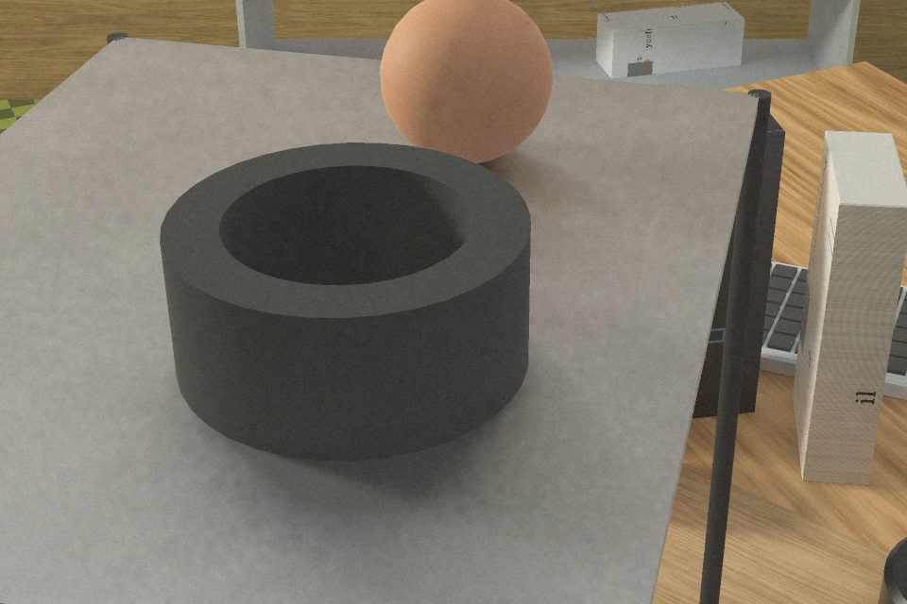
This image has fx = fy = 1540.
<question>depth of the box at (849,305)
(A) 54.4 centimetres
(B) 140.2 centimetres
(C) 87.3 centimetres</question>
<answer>C</answer>
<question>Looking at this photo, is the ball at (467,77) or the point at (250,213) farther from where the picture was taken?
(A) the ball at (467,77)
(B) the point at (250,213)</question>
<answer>A</answer>
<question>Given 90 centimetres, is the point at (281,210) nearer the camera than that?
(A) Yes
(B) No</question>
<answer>A</answer>
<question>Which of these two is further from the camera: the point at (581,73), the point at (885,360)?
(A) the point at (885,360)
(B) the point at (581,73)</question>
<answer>B</answer>
